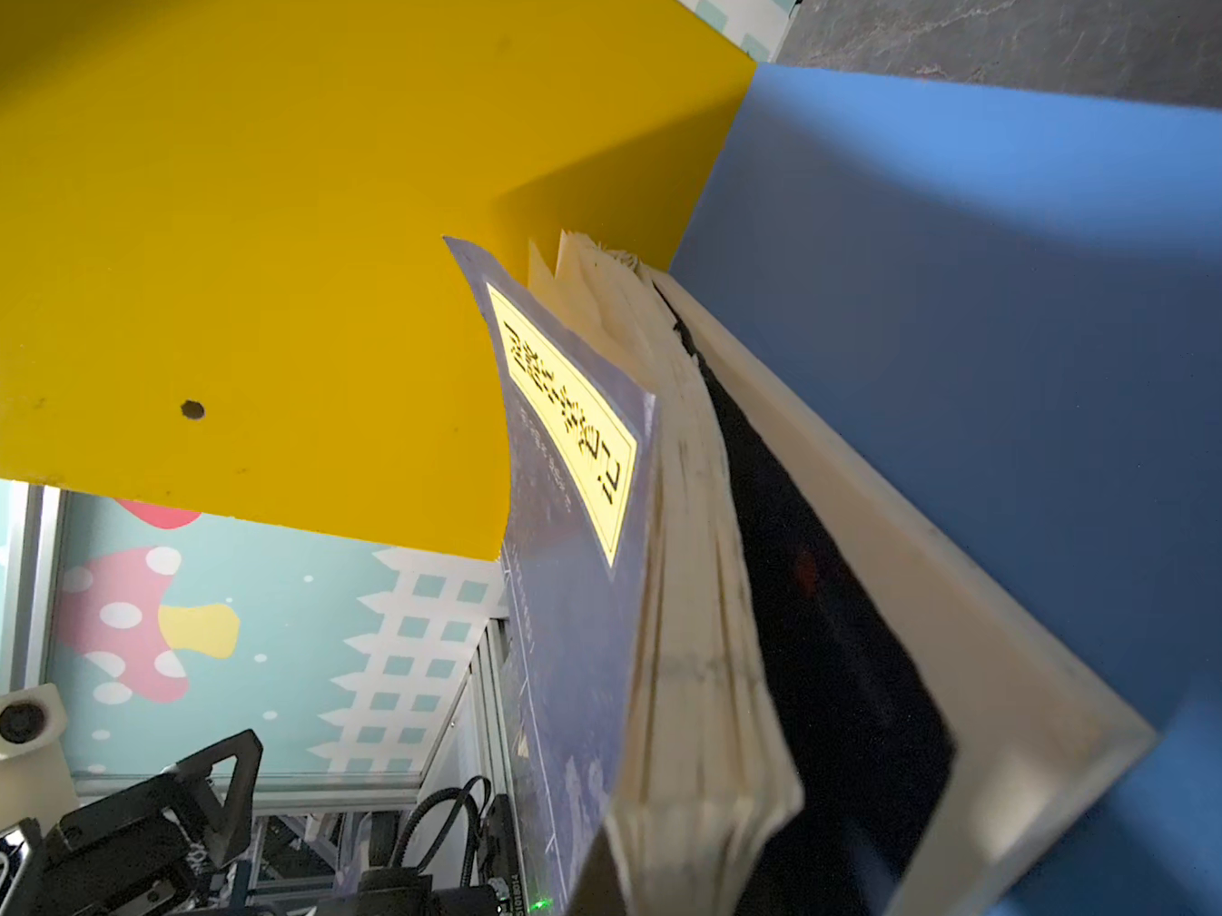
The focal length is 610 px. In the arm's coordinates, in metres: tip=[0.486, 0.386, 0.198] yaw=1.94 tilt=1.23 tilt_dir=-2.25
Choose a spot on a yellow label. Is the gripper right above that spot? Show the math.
Yellow label: pixel (590, 435)
Going straight down, the gripper lands at: (839, 813)
Offset right in the picture ≈ -0.015 m
Offset up in the picture ≈ 0.067 m
Picture right, in the arm's axes = (cos(yaw), sin(yaw)) = (cos(1.94), sin(1.94)) = (-0.361, 0.933)
Picture up, in the arm's axes = (-sin(yaw), cos(yaw)) = (-0.933, -0.361)
Move = offset right × picture right + offset up × picture up = -0.015 × (-0.361, 0.933) + 0.067 × (-0.933, -0.361) = (-0.057, -0.038) m
New position = tip + move = (0.486, 0.386) + (-0.057, -0.038) = (0.429, 0.348) m
Length of the move = √((-0.057)² + (-0.038)²) = 0.069 m
Lined up (within 0.02 m)? 0.069 ≥ 0.02, so no
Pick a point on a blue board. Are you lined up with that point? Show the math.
Blue board: pixel (1189, 348)
Going straight down, the gripper lands at: (839, 813)
Offset right in the picture ≈ 0.075 m
Offset up in the picture ≈ 0.052 m
Picture right, in the arm's axes = (cos(yaw), sin(yaw)) = (cos(1.94), sin(1.94)) = (-0.361, 0.933)
Picture up, in the arm's axes = (-sin(yaw), cos(yaw)) = (-0.933, -0.361)
Move = offset right × picture right + offset up × picture up = 0.075 × (-0.361, 0.933) + 0.052 × (-0.933, -0.361) = (-0.076, 0.051) m
New position = tip + move = (0.486, 0.386) + (-0.076, 0.051) = (0.410, 0.437) m
Length of the move = √((-0.076)² + 0.051²) = 0.092 m
Lined up (within 0.02 m)? 0.092 ≥ 0.02, so no
